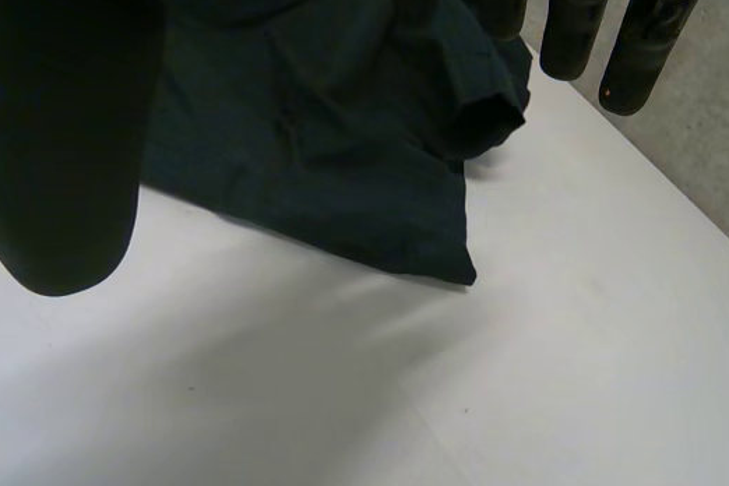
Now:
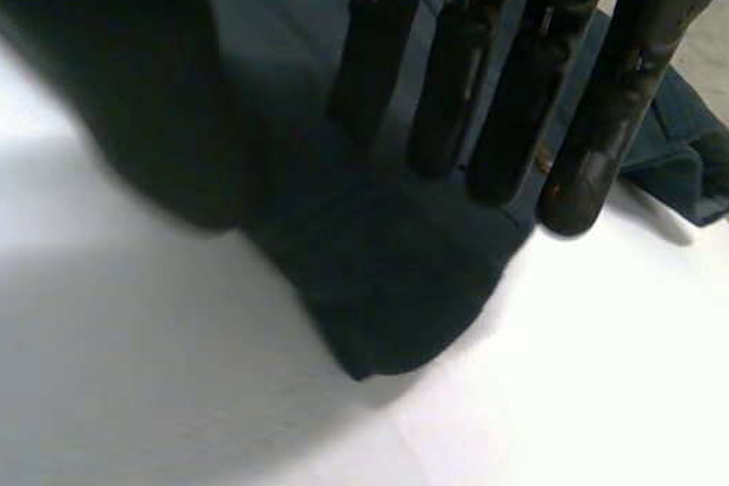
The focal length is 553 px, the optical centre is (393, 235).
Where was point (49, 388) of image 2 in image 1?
out of view
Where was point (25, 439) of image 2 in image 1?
out of view
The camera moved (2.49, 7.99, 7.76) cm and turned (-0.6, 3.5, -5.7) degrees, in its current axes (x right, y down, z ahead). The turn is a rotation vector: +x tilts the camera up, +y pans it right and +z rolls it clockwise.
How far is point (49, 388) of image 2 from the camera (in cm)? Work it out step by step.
In image 1: out of view, so can't triangulate
Estimated depth ≈ 8.6 cm
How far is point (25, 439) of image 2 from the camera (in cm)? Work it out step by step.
In image 1: out of view, so can't triangulate
Estimated depth ≈ 8.0 cm
